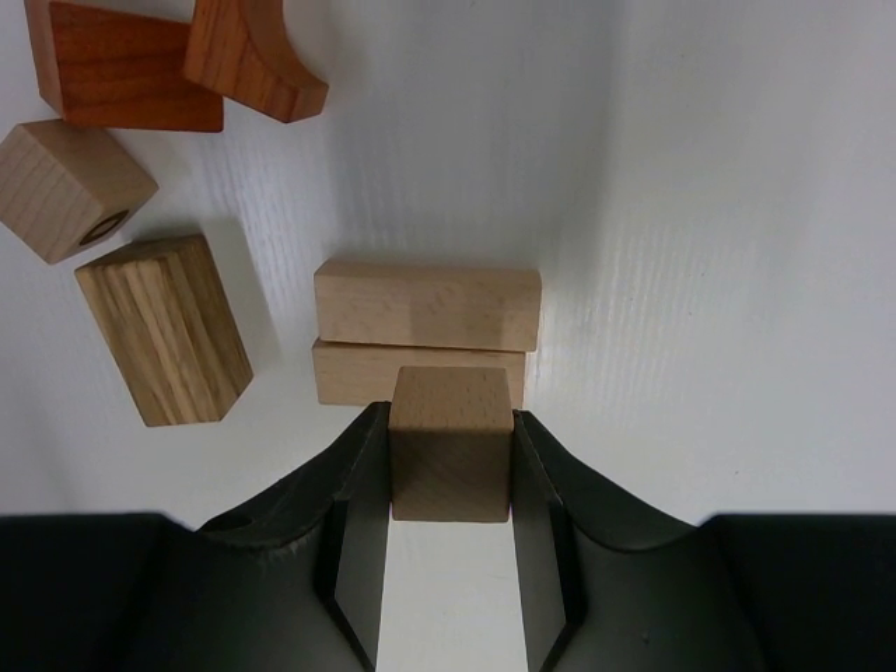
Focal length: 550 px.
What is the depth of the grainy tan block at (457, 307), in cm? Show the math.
Real span ≈ 7.4 cm
Opposite edges: (317, 300), (539, 312)
Span in the image = √((539 - 317)² + (312 - 300)²) = 222 px
Depth = focal length × real span / span in the image = 550 × 7.4 / 222 = 18.3 cm
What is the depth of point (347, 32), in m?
0.160
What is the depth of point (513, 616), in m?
0.270
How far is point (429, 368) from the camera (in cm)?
15.1
